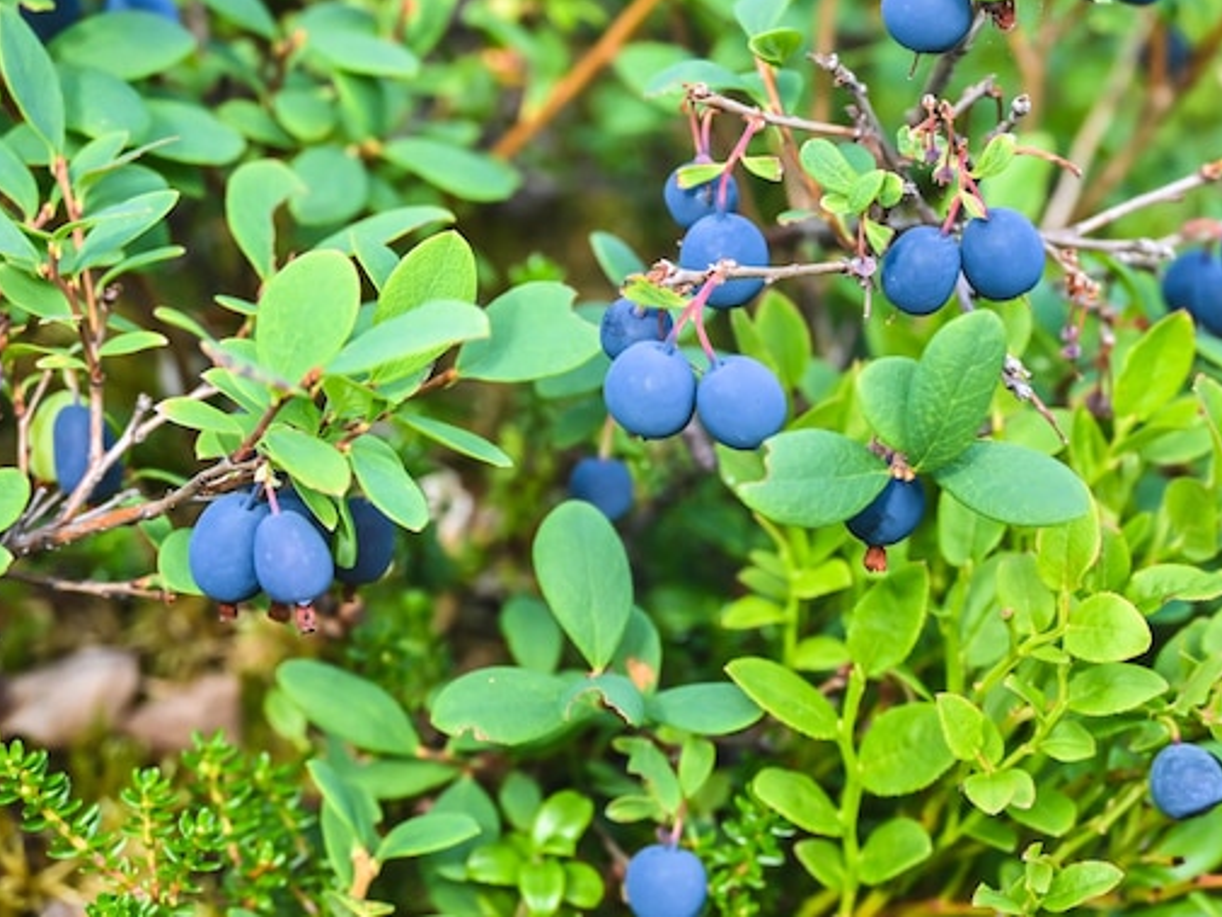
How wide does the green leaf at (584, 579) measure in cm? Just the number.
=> 1.0
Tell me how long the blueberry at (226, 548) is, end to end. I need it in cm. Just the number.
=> 1.0
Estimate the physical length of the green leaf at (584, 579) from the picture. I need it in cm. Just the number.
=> 1.8
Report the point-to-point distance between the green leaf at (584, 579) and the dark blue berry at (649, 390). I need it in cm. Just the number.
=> 3.8
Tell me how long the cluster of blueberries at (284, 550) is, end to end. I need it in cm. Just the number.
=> 2.0
